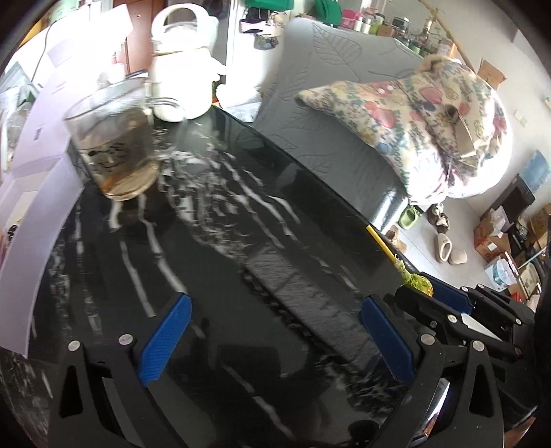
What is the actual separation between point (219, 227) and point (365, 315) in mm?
134

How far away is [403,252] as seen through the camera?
1.095 metres

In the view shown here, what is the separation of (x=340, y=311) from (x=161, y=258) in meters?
0.145

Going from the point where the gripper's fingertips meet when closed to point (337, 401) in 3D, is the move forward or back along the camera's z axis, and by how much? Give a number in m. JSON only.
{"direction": "back", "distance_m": 0.021}

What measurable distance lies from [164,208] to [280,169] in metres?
0.133

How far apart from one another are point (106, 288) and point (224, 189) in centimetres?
14.8

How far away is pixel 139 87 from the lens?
115 mm

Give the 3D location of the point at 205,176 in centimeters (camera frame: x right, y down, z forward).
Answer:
(-7.4, -6.1, 21.3)

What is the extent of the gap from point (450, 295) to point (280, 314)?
13.4cm

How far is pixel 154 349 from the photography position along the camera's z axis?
0.218 feet

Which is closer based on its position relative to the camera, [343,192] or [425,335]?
[425,335]

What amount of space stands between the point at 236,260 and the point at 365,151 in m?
0.296

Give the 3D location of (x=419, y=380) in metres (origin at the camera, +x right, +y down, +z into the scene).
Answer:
(0.046, 0.047, 0.043)

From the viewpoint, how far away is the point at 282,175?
0.228m

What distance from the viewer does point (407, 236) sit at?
1196 millimetres

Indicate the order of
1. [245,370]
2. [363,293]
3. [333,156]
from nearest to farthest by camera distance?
[245,370]
[363,293]
[333,156]

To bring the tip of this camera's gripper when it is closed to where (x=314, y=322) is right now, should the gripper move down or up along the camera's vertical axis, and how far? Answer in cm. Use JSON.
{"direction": "down", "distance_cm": 2.5}

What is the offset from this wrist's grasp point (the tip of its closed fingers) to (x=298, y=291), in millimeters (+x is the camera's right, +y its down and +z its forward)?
(16, 3, 5)

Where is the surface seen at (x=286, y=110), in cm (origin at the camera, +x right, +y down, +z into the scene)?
(2.5, -26.9, 40.8)

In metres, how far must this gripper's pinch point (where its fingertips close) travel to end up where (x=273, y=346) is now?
0.043

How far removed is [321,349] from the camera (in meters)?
0.131

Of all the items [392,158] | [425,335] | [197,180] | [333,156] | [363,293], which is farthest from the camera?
[333,156]

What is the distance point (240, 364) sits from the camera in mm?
120

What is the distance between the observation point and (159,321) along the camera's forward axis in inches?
3.15

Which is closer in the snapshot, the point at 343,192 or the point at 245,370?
the point at 245,370

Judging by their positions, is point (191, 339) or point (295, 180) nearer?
point (191, 339)

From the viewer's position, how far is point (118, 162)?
14.1 cm
